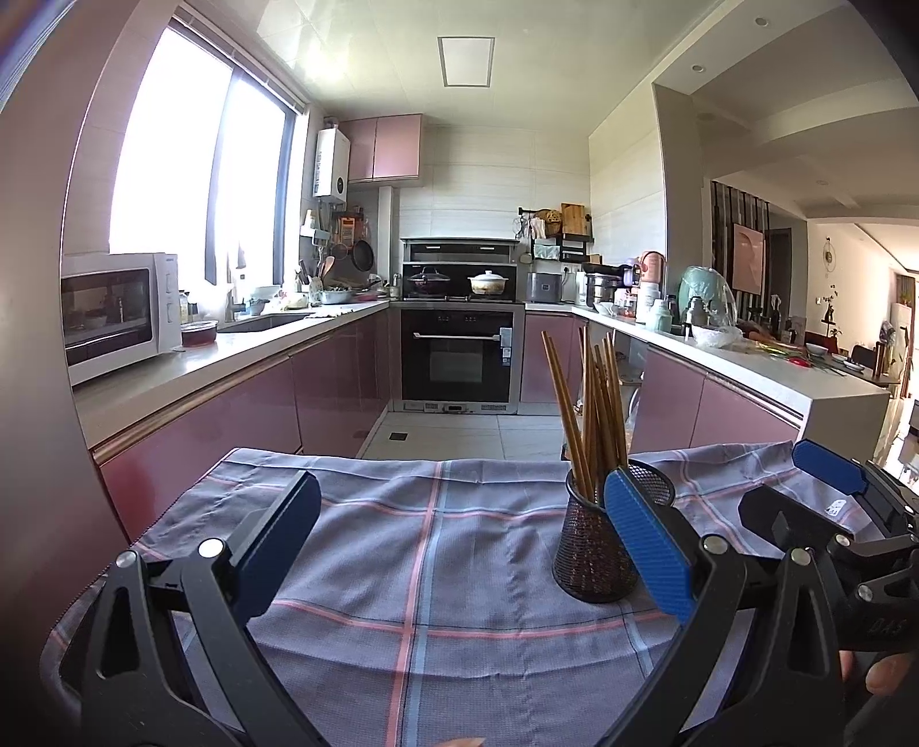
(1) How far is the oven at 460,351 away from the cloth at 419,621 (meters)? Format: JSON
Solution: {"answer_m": 2.2}
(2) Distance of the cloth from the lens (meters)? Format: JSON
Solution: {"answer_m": 0.2}
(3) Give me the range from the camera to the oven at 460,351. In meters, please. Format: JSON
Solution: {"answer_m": 2.4}
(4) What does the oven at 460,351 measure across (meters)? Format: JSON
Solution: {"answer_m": 0.8}
